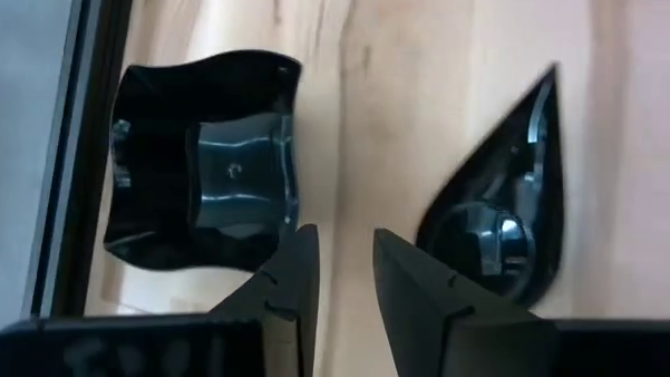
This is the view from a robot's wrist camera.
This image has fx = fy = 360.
(1) Were the wavy square plate seen at (203, 166) exchanged with an item placed at the very middle of the picture, in which direction, right or left, would the wavy square plate seen at (203, 166) be carried?
A: left
B: right
Solution: B
(2) Is the teardrop plate seen at (504, 226) more or less of a hazard to an arm working on the left side of the view than to one on the right?
A: less
B: more
Solution: A
